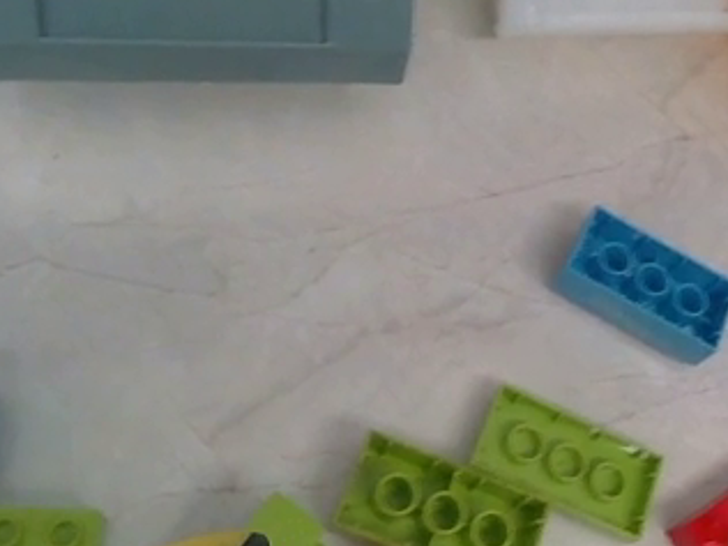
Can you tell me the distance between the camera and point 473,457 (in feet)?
0.987

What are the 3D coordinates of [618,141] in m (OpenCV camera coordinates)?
(0.109, -0.056, 0.375)

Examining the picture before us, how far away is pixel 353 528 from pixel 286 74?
0.516 ft

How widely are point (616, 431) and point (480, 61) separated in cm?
16.5

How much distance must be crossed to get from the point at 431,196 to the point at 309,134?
5.3cm

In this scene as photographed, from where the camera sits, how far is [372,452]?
0.977ft

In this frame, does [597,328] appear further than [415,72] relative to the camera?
No

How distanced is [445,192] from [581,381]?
0.090 meters

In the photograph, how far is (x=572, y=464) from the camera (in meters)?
0.310

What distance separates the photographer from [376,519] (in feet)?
0.937

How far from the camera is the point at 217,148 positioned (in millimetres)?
349

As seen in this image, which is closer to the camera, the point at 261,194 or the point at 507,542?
the point at 507,542

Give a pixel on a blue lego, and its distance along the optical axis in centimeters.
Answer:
[646, 284], 33.5 centimeters

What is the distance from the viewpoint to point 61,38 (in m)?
0.306

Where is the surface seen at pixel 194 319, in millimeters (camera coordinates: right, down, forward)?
(-57, 15, 322)

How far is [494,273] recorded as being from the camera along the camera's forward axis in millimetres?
344

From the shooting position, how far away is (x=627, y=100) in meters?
0.384

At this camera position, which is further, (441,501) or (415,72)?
(415,72)

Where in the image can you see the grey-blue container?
(164,31)
